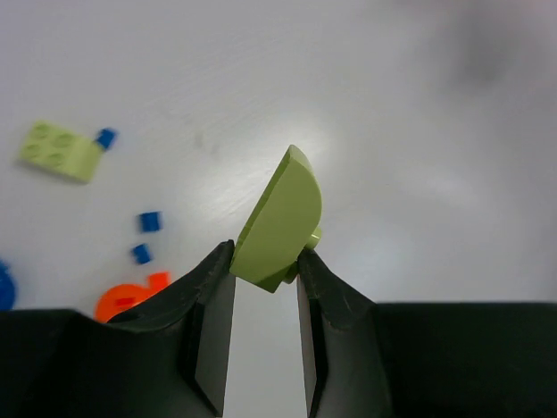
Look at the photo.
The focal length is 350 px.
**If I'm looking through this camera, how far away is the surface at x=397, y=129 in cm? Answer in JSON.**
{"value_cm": 40}

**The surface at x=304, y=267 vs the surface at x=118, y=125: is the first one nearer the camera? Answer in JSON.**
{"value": true}

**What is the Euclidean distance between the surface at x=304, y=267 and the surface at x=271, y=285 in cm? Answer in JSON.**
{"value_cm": 2}

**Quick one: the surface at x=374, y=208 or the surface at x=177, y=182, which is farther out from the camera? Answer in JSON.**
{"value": "surface at x=374, y=208"}

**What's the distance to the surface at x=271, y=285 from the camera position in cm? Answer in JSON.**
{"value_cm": 13}

